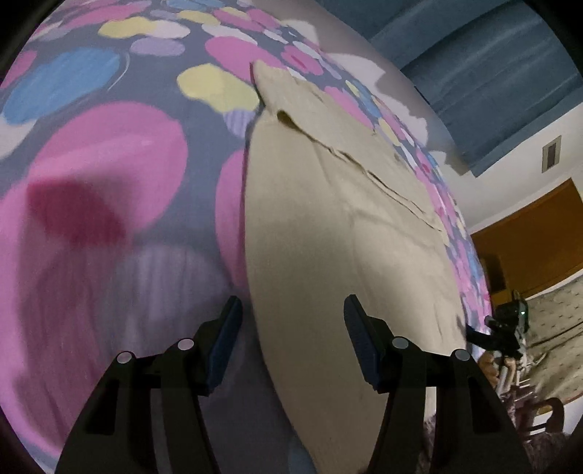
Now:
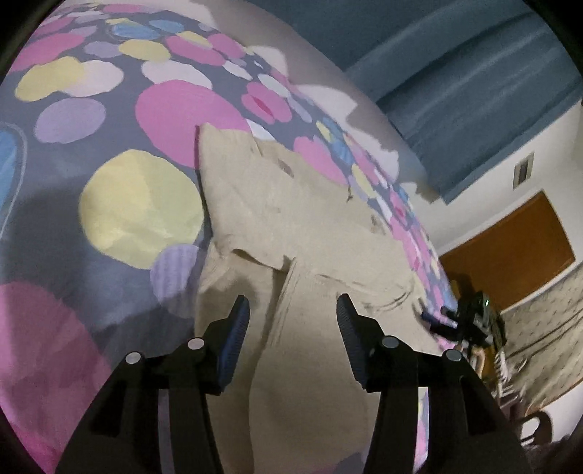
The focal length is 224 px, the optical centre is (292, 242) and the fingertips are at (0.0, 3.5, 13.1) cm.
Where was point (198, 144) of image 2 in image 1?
[252, 71]
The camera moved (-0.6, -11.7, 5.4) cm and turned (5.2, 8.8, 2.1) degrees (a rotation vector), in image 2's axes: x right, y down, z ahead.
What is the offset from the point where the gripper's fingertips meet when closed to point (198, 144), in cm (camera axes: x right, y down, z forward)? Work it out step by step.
In image 1: (252, 71)
Lens distortion: too large to triangulate
Estimated depth ~ 19.5 cm
Right of the camera ~ -9.5 cm
Down from the camera ~ -9.9 cm
Offset = (right, down, depth) - fingertips = (-9.5, -9.9, 19.5) - (0.0, 3.5, 13.1) = (-9.5, -13.4, 6.4) cm
Would the fingertips close on that exact spot? no
